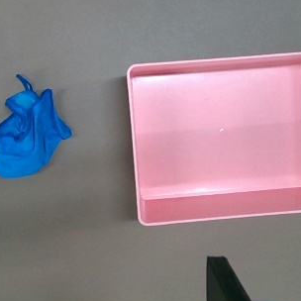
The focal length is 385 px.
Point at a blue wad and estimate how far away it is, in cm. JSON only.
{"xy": [27, 139], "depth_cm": 62.9}
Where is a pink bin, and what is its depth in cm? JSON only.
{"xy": [241, 207], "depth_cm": 60.3}
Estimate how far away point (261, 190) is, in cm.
66.6
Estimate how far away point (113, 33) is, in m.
0.64
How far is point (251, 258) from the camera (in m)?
0.68
